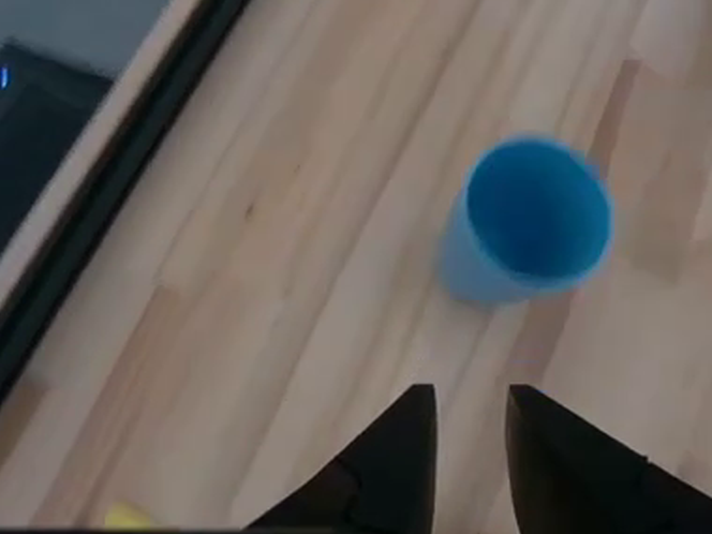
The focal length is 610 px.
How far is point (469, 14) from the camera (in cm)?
42.8
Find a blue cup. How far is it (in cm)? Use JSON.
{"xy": [525, 242], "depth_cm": 38.1}
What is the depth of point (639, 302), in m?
0.415
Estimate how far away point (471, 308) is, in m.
0.389
